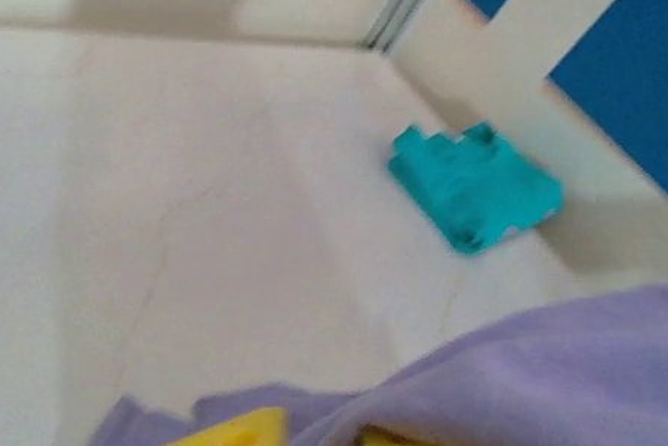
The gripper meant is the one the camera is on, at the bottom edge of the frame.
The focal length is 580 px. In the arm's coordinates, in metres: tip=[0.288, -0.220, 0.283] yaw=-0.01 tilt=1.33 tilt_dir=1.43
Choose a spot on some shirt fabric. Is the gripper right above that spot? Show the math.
Shirt fabric: at (608, 369)
Going straight down, the gripper lands at: (321, 436)
Offset right in the image: about 0.026 m
Offset up in the image: about -0.002 m
Image right, in the arm's axes = (cos(yaw), sin(yaw)) = (cos(-0.01), sin(-0.01)) = (1.000, -0.010)
Image up, in the arm's axes = (-sin(yaw), cos(yaw)) = (0.010, 1.000)
Move = offset right * image right + offset up * image up = 0.026 * (1.000, -0.010) + (-0.002) * (0.010, 1.000) = (0.026, -0.002) m
Target = tip + move = (0.288, -0.220) + (0.026, -0.002) = (0.314, -0.222) m
Distance to move = sqrt(0.026^2 + (-0.002)^2) = 0.026 m
Lined up (within 0.02 m)? 0.026 >= 0.02, so no
